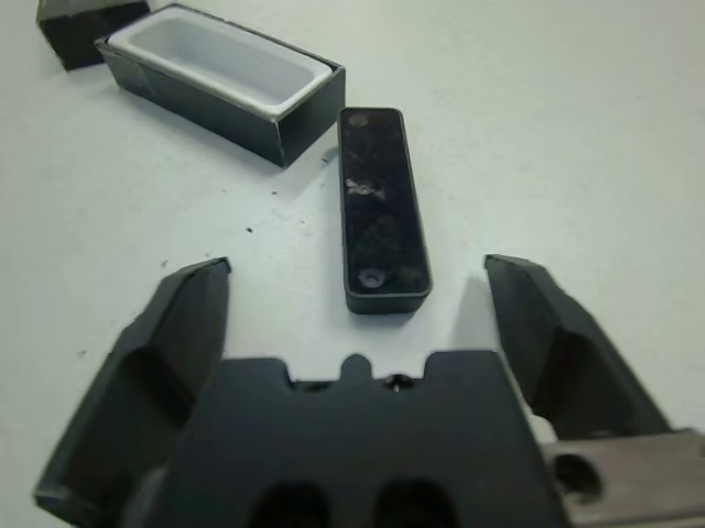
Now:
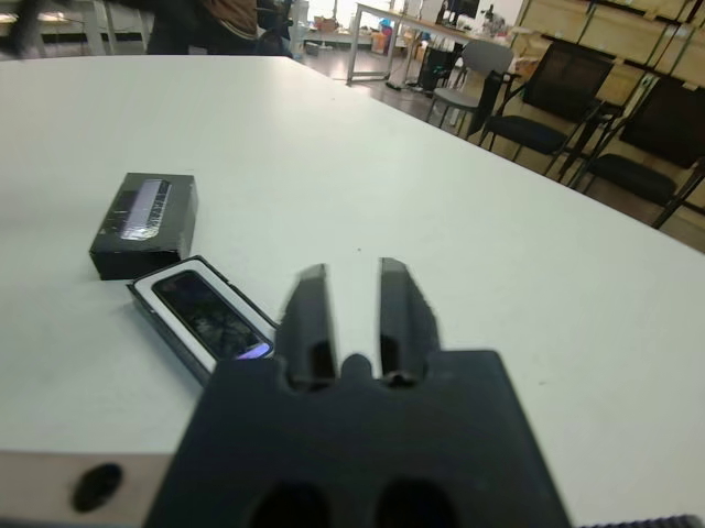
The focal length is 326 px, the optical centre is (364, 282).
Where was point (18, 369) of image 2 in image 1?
[7, 174]
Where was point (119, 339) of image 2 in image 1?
[118, 121]
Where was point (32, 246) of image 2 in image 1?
out of view
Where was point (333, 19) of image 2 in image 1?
out of view
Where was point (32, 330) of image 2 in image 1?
[8, 136]
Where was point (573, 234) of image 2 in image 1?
out of view
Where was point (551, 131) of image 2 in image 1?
out of view
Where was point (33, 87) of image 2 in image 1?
out of view
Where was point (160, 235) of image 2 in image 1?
out of view
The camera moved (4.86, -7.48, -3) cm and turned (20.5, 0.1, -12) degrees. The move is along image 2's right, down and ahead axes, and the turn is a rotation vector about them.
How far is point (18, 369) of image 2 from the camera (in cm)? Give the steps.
Same point in image 1: (7, 174)
Lens distortion: too large to triangulate
Estimated depth ≈ 17.5 cm
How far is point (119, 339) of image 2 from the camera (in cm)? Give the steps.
Same point in image 1: (118, 121)
Lens distortion: small
With the camera's turn undone = (118, 121) rotated by (-20.5, -0.1, 12) degrees = (170, 208)
Disparity in y = 208 - 339 = -131 px
Pixels from centre = 208 - 282 = -74 px
Depth = (focal length · move down - pixels from centre · move ahead) / disparity = (326 · (-7.48) - (-74) · (-3)) / (-131) = (-2438.48 - 222) / (-131) = -2660.48 / (-131) = 20.3 cm
